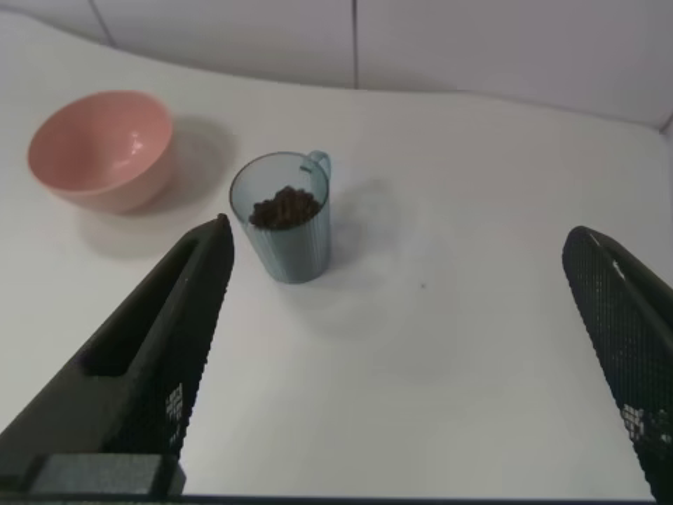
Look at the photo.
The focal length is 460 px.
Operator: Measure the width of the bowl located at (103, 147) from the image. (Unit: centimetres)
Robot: About 14.6 cm.
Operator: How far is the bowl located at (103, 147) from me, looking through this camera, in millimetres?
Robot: About 522 mm.
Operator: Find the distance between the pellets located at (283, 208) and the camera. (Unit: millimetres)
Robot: About 420 mm.
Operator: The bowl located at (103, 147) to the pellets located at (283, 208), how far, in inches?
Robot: About 10.3 in.
